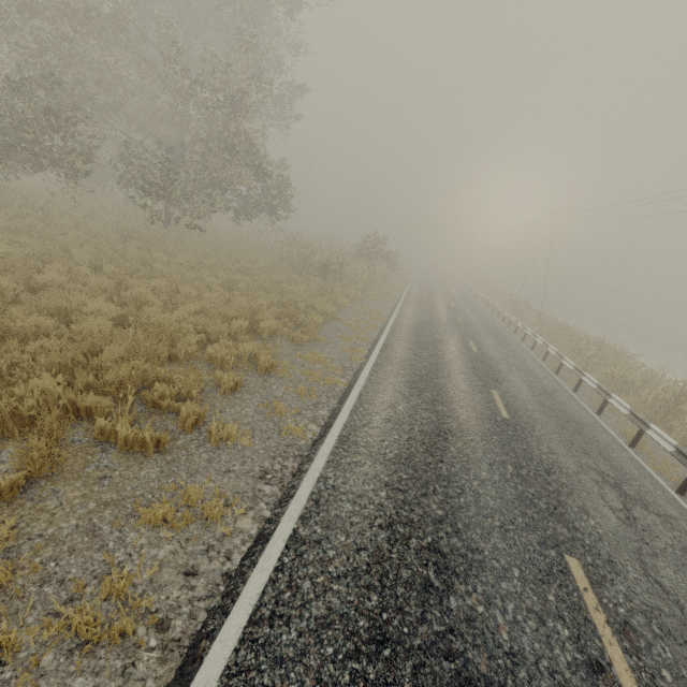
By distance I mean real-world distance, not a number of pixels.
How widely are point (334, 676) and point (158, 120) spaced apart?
84.0 ft

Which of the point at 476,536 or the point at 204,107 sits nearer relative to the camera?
the point at 476,536

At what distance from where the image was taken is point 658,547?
17.8ft

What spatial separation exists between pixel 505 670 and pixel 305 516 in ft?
7.68

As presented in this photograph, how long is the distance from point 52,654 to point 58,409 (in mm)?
2795

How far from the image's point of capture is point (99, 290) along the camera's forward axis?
852 cm

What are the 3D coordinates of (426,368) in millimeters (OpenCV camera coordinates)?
(2503, 759, 10336)

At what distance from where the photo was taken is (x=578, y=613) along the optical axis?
3.84 metres

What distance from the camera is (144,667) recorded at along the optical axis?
2.61 m

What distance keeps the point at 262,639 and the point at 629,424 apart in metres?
13.8

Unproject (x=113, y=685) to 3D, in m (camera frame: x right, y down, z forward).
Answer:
(-1.67, 2.48, 2.49)

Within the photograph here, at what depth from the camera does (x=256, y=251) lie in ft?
66.7

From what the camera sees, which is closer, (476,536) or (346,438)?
(476,536)

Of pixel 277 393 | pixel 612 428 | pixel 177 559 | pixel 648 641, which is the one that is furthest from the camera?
pixel 612 428

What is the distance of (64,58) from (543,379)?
24450mm

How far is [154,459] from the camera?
4.51 meters

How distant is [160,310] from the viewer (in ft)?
27.8

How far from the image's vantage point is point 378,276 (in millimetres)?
26047

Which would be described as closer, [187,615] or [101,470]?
[187,615]

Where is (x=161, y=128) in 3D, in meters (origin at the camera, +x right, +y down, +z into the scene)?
(-10.97, -12.97, 20.70)

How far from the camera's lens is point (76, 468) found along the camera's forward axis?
160 inches

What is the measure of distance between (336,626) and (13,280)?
31.2ft

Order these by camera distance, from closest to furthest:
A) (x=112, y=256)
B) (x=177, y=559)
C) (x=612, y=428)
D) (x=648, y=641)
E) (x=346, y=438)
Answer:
(x=177, y=559) → (x=648, y=641) → (x=346, y=438) → (x=612, y=428) → (x=112, y=256)
